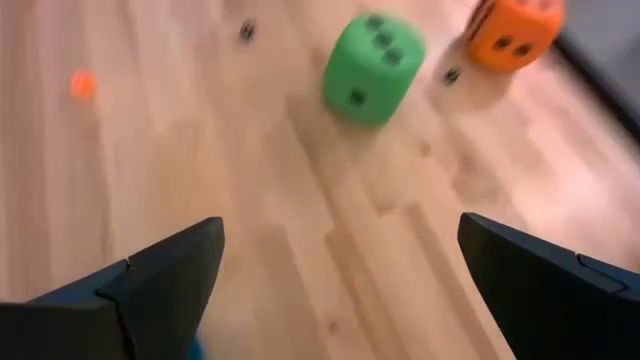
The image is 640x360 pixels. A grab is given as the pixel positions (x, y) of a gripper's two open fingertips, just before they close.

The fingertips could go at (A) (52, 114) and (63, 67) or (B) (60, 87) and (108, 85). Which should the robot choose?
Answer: B

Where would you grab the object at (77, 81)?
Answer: [[65, 86], [102, 90]]

